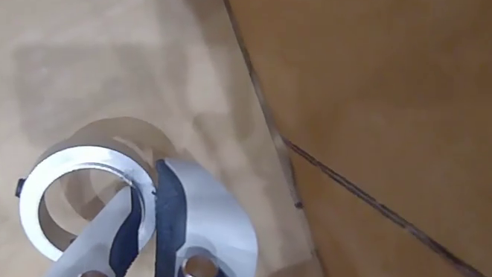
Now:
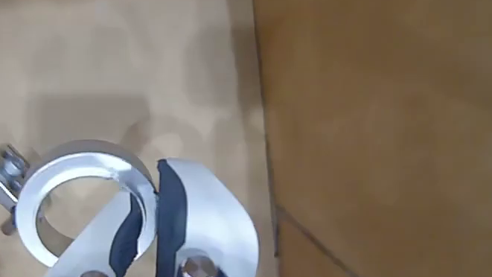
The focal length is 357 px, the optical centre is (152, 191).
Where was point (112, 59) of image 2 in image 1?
out of view
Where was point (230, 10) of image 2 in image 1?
out of view
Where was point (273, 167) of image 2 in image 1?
[262, 85]
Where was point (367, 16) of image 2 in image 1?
out of view
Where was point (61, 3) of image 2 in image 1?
out of view
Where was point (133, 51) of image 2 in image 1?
out of view
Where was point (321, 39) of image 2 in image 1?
out of view
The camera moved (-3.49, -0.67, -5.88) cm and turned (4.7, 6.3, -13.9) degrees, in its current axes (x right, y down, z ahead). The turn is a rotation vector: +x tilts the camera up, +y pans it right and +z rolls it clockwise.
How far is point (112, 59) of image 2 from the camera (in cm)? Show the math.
Match in image 1: out of view, so can't triangulate
Depth ≈ 18.9 cm
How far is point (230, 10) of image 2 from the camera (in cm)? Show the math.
Match in image 1: out of view, so can't triangulate
Depth ≈ 18.1 cm
